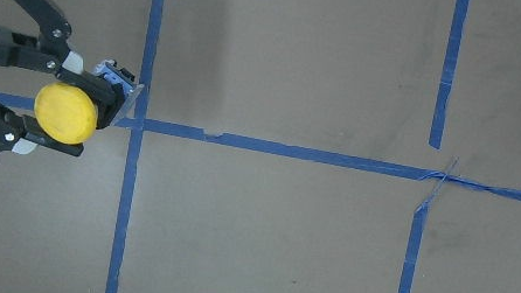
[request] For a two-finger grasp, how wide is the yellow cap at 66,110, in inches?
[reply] About 1.5 in across.
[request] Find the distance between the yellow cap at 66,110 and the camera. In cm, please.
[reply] Close to 32.7 cm.
